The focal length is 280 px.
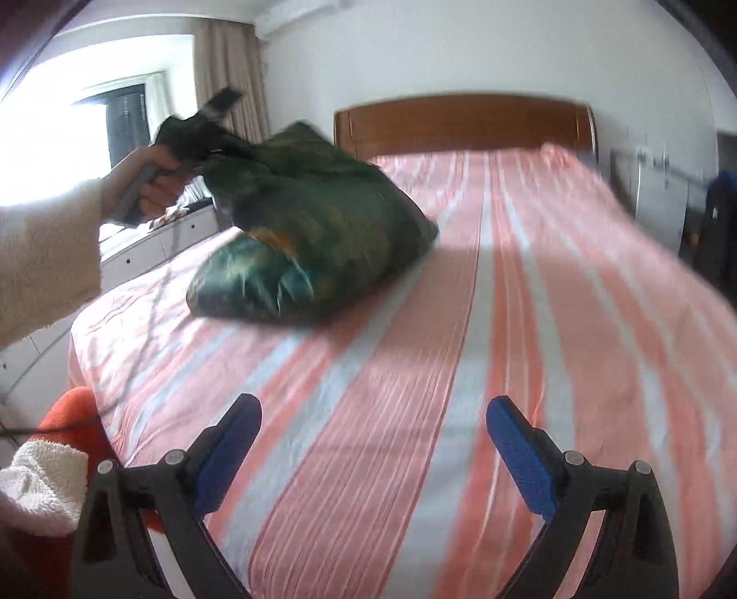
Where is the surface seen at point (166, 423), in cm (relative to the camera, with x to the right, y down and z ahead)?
(-18.8, 9.8, 19.5)

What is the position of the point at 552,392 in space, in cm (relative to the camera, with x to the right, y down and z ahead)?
(13.9, 5.9, 18.1)

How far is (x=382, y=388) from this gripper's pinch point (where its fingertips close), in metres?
0.088

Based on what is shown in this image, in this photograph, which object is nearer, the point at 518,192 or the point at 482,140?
the point at 518,192

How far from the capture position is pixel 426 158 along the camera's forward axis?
1.453 metres

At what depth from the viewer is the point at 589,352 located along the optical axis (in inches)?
8.10

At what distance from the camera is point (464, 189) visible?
3.404 feet

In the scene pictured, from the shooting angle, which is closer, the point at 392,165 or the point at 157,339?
the point at 157,339

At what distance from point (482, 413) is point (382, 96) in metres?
2.176

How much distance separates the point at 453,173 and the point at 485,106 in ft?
2.133

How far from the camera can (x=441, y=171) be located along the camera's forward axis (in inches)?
51.43

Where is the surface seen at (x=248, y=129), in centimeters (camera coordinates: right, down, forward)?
(-104.2, -158.3, 185.0)

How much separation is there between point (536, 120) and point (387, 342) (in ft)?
5.981

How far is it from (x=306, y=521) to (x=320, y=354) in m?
0.156

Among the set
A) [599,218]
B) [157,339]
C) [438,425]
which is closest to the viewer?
[438,425]

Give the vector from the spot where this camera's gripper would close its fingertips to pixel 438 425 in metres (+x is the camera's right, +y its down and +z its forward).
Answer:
(0.044, 0.037, 0.049)

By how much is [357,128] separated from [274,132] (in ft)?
2.992

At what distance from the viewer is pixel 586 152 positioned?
111.5 cm

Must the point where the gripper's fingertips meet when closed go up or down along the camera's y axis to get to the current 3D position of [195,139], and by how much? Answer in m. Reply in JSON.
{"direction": "up", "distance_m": 0.229}

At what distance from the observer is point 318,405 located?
0.207m

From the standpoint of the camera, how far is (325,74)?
5.306 feet

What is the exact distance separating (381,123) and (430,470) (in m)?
2.049

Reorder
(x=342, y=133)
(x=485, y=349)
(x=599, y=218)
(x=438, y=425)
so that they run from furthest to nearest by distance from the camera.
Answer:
1. (x=342, y=133)
2. (x=599, y=218)
3. (x=485, y=349)
4. (x=438, y=425)

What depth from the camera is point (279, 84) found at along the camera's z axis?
5.840ft

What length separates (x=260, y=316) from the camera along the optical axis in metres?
0.316

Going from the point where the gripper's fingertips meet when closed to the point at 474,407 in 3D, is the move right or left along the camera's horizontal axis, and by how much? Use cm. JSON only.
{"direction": "right", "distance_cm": 7.2}

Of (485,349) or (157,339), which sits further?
(157,339)
